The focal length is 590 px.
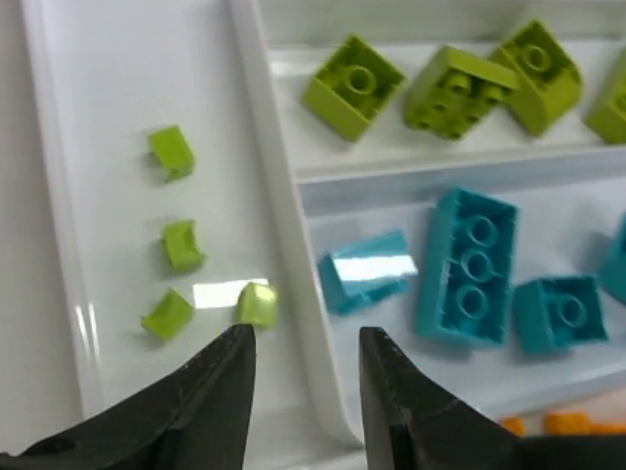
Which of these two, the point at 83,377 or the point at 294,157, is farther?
the point at 294,157

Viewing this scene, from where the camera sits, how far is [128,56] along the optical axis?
260 millimetres

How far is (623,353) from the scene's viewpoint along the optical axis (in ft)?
0.90

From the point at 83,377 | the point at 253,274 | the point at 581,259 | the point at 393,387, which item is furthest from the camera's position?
the point at 581,259

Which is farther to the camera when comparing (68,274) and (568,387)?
(568,387)

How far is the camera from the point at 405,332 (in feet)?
0.82

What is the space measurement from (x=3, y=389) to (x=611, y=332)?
0.870 ft

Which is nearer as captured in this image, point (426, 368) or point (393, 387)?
point (393, 387)

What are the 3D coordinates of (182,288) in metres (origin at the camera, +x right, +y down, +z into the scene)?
(-0.052, 0.021, 0.235)

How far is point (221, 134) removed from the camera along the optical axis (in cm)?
25.9

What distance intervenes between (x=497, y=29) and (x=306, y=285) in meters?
0.18

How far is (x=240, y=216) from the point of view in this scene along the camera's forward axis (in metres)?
0.25

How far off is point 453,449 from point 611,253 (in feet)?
0.75

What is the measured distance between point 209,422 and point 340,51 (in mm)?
194

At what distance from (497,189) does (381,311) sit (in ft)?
0.28

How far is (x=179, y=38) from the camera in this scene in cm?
26.8

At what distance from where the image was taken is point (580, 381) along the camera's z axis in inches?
10.46

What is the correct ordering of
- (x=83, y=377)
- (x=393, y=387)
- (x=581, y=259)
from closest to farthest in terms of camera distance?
(x=393, y=387) → (x=83, y=377) → (x=581, y=259)

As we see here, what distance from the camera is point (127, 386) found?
220 millimetres

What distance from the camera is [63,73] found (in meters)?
0.25

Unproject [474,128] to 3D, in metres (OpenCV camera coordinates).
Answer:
(0.080, -0.052, 0.290)

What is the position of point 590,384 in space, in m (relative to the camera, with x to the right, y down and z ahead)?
(0.131, 0.071, 0.267)
